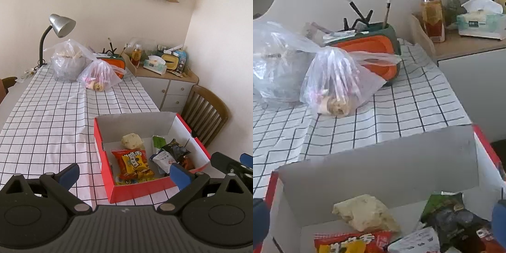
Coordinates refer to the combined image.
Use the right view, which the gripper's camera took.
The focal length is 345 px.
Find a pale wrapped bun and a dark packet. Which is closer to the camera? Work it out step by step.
Pale wrapped bun: at (364, 210), depth ≈ 41.9 cm
Dark packet: at (455, 221), depth ≈ 32.2 cm
Compare the depths: 32.2 < 41.9
Closer to the camera: dark packet
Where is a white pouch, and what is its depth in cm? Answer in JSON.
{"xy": [420, 250], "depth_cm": 32.9}
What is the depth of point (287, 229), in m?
0.421
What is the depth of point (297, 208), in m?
0.466
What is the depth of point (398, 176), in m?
0.460
